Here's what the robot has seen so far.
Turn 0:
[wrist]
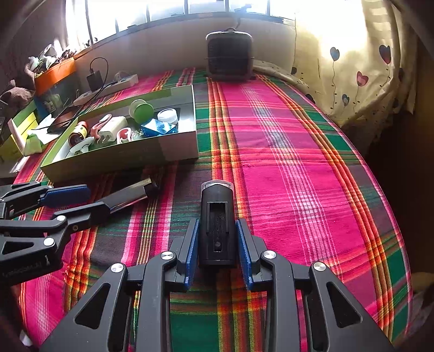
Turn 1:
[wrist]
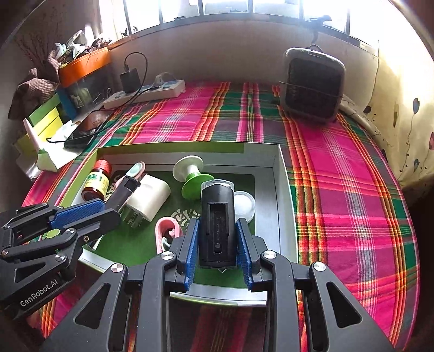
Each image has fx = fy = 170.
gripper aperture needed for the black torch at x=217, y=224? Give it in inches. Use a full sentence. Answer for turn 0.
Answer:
To fit around the black torch at x=217, y=224, the fingers should spread 0.9 in.
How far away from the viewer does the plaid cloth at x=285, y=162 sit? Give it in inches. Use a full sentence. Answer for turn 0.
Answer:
The camera is separated from the plaid cloth at x=285, y=162 by 6.7 in.
